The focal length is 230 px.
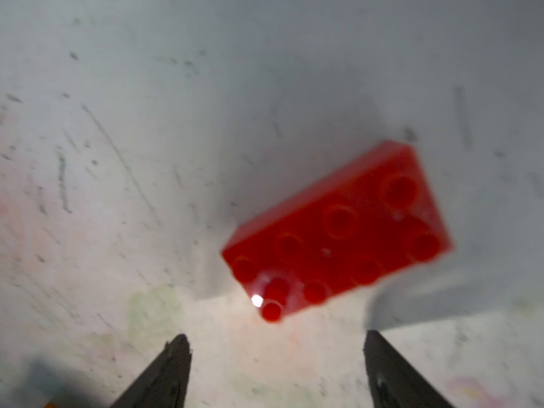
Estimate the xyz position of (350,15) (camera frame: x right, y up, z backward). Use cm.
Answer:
(2.3, 5.1, -6.8)

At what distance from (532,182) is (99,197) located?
6.43 inches

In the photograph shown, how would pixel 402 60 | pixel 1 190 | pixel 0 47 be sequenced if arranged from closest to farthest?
pixel 402 60, pixel 0 47, pixel 1 190

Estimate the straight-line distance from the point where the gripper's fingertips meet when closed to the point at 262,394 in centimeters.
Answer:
5.4

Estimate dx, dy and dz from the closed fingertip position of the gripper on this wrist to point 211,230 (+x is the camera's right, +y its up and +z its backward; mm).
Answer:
(-26, 42, -5)

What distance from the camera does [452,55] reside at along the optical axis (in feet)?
0.218

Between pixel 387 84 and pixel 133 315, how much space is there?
153 millimetres

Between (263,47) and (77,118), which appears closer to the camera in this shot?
(263,47)

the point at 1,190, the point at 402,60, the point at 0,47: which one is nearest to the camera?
the point at 402,60

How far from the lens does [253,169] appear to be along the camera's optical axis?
0.286 ft

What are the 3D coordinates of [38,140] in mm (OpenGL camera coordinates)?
(-104, 26, -102)

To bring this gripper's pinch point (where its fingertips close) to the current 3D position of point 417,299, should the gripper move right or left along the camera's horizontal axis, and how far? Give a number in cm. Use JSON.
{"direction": "right", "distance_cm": 5.7}

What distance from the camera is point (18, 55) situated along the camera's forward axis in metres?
0.092

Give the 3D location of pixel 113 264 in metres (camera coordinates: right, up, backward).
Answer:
(-0.081, -0.029, -0.116)

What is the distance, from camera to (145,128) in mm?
90

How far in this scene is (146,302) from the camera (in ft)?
0.391

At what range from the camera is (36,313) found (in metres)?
0.141

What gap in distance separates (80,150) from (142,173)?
3.0cm

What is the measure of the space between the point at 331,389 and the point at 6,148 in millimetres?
189

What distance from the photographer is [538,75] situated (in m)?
0.064

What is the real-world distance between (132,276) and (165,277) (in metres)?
0.019

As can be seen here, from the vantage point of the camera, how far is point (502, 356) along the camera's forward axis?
9.0 cm

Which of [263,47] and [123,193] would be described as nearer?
[263,47]

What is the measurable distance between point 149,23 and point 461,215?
0.122m

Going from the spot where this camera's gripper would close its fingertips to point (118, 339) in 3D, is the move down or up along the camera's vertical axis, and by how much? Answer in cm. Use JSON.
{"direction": "down", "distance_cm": 2.1}

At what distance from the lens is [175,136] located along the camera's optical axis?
8.9 cm

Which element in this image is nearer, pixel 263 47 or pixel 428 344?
pixel 263 47
